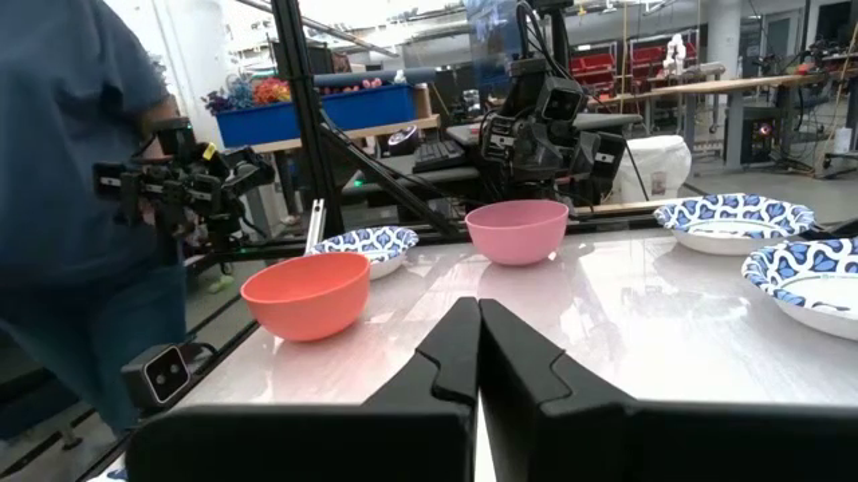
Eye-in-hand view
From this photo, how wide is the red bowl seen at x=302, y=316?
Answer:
Best guess: 13.3 centimetres.
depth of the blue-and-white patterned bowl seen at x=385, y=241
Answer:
Looks like 73.8 centimetres.
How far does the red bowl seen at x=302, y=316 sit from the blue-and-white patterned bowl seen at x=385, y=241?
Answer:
Best guess: 28.2 centimetres.
